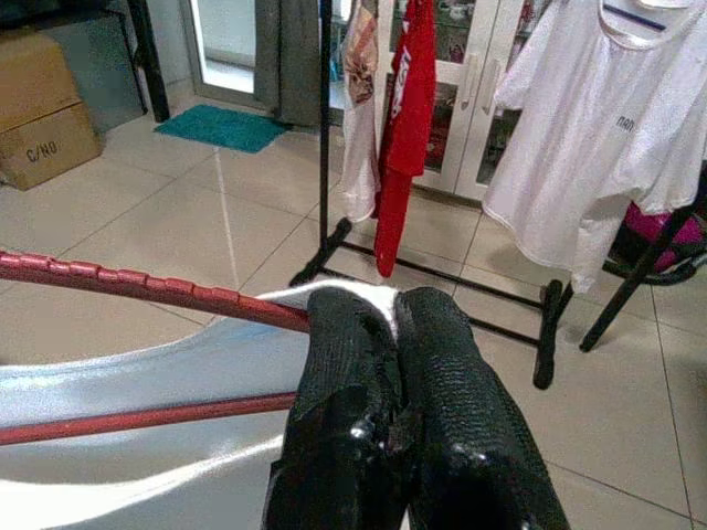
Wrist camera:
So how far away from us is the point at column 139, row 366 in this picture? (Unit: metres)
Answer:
Estimated at 0.129 m.
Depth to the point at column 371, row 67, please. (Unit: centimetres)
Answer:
About 80.0 cm from the camera.
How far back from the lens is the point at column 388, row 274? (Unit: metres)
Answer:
Maybe 1.175 m.
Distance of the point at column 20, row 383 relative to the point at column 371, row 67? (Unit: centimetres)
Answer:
About 77.5 cm, straight-line.
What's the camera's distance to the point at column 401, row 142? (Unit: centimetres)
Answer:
Estimated at 86.1 cm.
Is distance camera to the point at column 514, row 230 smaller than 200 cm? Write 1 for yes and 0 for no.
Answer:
1
